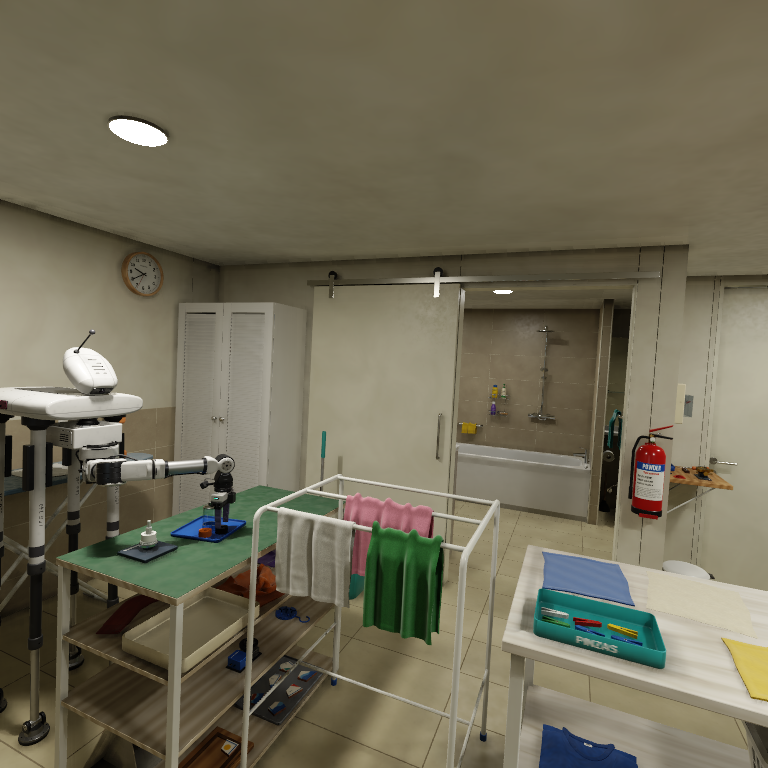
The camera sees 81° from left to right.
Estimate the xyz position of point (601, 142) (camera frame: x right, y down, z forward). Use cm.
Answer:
(70.7, -78.5, 146.3)

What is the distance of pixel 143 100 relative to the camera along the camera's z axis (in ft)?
4.46

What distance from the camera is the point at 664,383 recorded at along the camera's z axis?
8.442 ft

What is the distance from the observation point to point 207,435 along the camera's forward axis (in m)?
3.36

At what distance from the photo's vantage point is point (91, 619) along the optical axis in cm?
154.4

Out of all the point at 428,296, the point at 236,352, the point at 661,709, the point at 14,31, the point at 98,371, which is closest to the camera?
the point at 14,31

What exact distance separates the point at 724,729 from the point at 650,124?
2.47m

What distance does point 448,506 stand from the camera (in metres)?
3.09

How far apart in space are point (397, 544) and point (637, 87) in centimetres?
141.0

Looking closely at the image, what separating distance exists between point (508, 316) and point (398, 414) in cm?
297.0

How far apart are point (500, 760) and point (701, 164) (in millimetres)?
2337

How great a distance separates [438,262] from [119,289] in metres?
2.15

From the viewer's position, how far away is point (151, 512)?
335.1 centimetres

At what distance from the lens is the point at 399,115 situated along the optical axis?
1367mm

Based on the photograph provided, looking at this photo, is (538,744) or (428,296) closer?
(538,744)

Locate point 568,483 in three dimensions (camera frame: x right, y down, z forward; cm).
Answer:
(190.7, 102.8, 465.2)

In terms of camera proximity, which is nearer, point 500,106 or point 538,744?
point 500,106

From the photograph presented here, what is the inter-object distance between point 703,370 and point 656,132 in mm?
2488

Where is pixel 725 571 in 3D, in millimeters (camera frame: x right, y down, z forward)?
(2507, 1377, 3305)

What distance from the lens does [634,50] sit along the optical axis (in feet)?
3.42

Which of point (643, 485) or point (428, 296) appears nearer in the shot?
point (643, 485)

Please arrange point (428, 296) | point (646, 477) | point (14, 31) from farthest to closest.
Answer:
point (428, 296) → point (646, 477) → point (14, 31)

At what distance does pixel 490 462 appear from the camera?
195.19 inches
